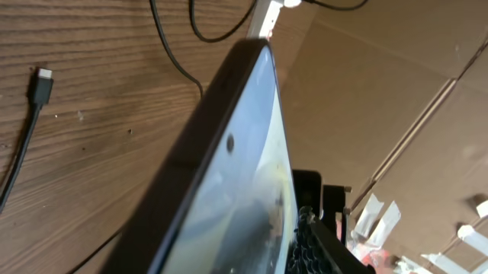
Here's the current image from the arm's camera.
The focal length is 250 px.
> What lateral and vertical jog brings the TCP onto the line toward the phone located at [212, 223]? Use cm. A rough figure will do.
left 1, up 3
